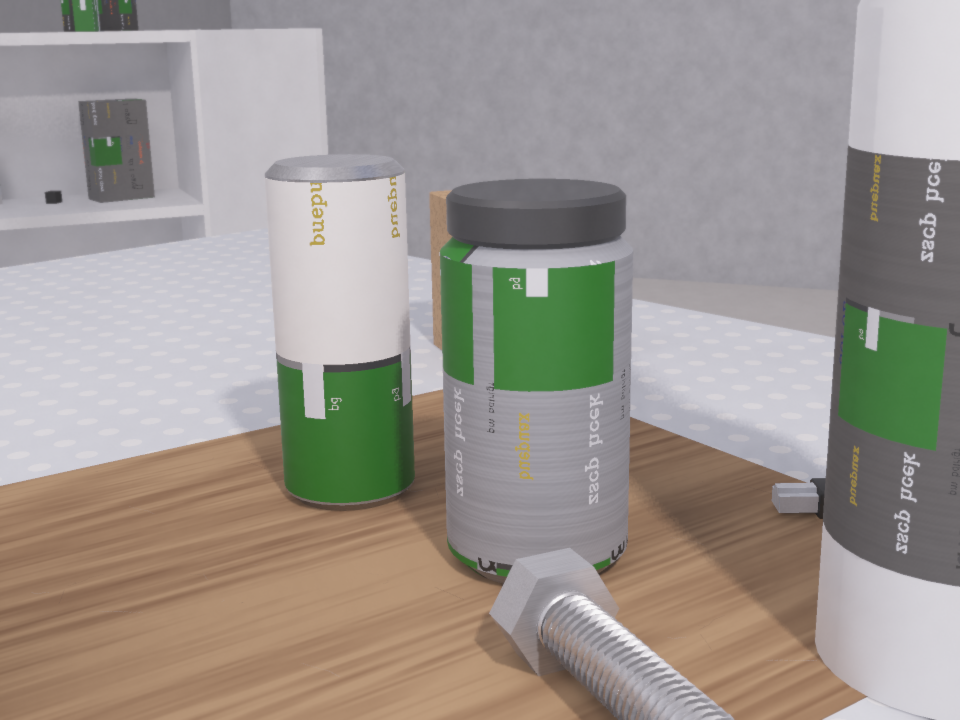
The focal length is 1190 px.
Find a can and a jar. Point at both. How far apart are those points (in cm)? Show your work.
Can: at (342, 328), depth ≈ 44.4 cm
Jar: at (536, 371), depth ≈ 37.5 cm
Difference across the image ≈ 7.1 cm
Depth difference = 44.4 - 37.5 = 6.9 cm
Total distance = √(difference across the image² + depth difference²) = √(7.1² + 6.9²) = 9.9 cm
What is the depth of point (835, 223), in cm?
382.1
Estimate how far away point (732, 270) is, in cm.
398.2
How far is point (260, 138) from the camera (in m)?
1.877
